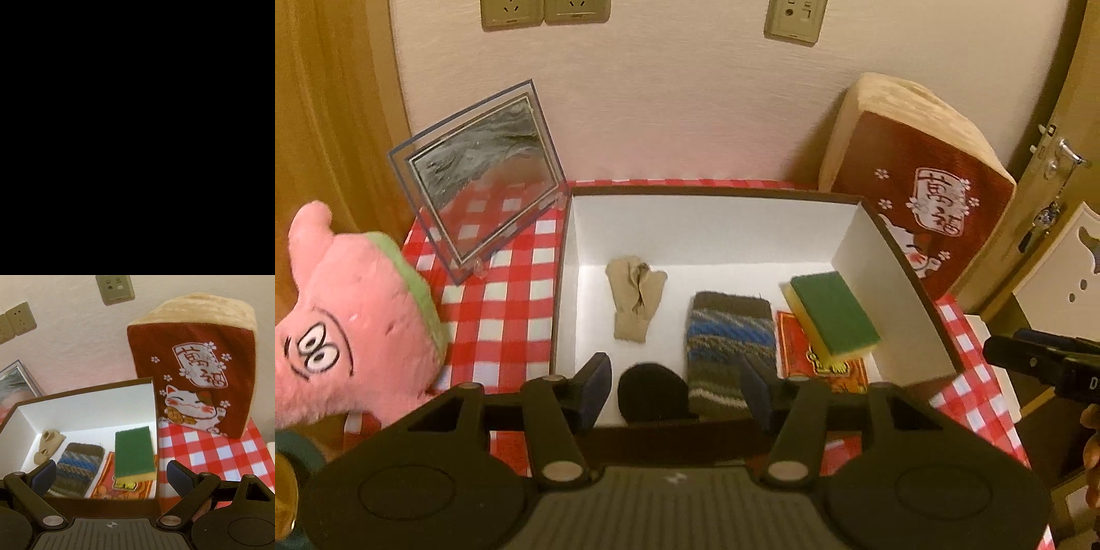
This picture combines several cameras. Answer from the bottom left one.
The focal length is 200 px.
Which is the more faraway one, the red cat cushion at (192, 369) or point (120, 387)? Point (120, 387) is the more distant one.
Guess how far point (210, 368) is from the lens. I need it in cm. The depth is 30.3 centimeters.
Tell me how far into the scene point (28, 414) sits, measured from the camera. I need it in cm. The depth is 45.6 centimeters.
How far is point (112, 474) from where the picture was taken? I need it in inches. Around 14.4 inches.
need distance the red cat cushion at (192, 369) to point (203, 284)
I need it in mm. Somewhere around 297 millimeters.
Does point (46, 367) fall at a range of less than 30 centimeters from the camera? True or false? false
